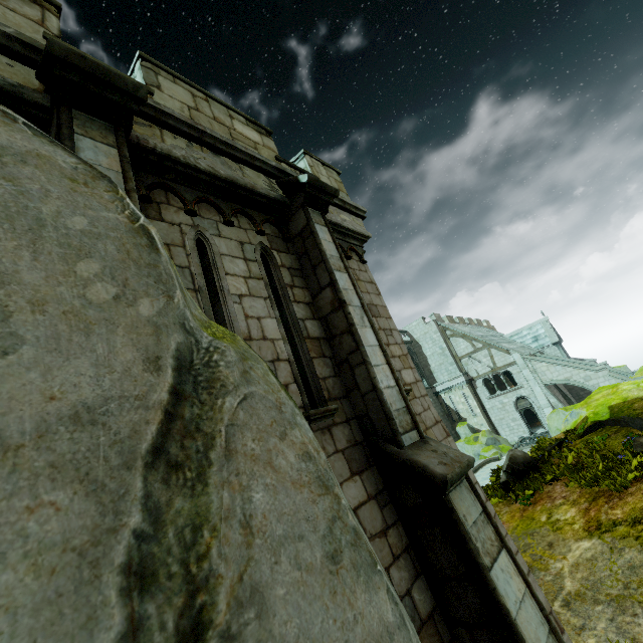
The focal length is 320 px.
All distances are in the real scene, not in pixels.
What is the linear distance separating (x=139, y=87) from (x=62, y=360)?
3497 mm

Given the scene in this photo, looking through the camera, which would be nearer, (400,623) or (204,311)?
(400,623)

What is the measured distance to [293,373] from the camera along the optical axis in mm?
3877

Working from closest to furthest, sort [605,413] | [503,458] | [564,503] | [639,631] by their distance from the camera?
[639,631]
[564,503]
[605,413]
[503,458]

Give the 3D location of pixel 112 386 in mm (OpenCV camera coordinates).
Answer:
(-637, 197, 977)

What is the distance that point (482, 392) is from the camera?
3142 cm

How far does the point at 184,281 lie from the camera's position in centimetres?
346

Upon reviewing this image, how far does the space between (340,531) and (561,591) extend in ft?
31.8

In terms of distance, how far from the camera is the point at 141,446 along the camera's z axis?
0.95 m

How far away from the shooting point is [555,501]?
998cm

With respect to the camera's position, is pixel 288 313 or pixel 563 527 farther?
pixel 563 527

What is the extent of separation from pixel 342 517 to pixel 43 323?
1216 millimetres

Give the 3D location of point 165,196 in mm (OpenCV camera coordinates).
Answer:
(-1886, -1510, 3881)

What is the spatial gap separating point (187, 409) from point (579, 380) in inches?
1323

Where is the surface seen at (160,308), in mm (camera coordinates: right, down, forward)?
(-610, -48, 1217)

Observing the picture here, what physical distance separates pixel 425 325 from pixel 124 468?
36011mm

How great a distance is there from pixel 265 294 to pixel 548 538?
10.6 m

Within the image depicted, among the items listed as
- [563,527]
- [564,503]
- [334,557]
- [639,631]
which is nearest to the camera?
[334,557]

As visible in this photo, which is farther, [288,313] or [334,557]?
[288,313]

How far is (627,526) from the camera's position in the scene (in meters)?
7.58

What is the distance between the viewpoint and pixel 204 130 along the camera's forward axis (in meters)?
4.47

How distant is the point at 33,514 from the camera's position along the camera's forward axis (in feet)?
2.41

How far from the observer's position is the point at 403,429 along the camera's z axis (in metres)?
4.05
